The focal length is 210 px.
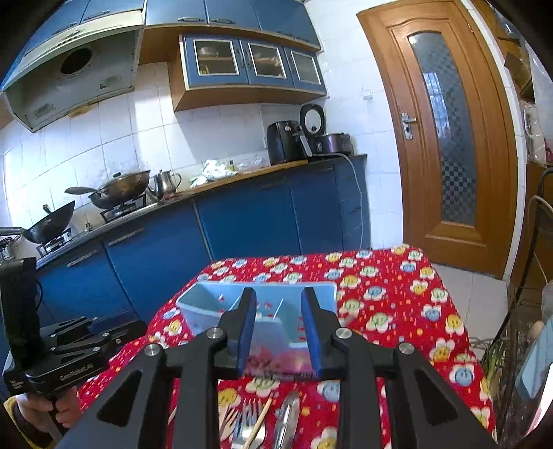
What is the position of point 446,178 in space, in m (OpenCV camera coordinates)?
(1.045, -0.381, 0.961)

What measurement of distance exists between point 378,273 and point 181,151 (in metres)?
1.22

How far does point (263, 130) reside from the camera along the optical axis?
1.41 m

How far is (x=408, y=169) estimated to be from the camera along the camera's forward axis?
113.9 centimetres

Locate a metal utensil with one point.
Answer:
(289, 418)

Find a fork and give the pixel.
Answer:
(247, 421)

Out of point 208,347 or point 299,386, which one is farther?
point 299,386

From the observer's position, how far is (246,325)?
0.09m

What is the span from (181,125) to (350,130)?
1.18 m

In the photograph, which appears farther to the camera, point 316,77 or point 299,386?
point 316,77

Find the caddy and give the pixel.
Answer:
(207,307)

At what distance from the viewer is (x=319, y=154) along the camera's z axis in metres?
1.28

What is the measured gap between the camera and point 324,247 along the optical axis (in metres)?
1.26

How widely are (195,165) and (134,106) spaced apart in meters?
0.57

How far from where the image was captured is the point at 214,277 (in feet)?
1.68

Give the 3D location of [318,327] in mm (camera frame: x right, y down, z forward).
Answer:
(17, 38, 84)

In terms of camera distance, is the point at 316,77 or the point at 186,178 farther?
the point at 316,77

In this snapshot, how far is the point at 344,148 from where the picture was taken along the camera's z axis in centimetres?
131.6

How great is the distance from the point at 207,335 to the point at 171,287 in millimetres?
768

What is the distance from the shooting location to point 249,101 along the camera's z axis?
124.6 centimetres
